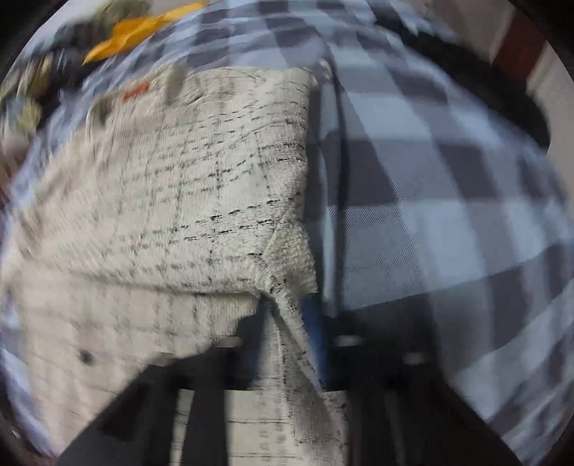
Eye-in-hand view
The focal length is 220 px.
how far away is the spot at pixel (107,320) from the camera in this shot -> about 121mm
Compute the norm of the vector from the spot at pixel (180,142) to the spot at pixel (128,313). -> about 138mm
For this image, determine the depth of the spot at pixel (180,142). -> about 151mm
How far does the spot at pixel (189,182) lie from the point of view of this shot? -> about 139mm
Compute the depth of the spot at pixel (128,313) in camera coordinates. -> about 123mm
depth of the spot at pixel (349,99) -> about 149mm
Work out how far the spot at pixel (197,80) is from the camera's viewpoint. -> about 166mm
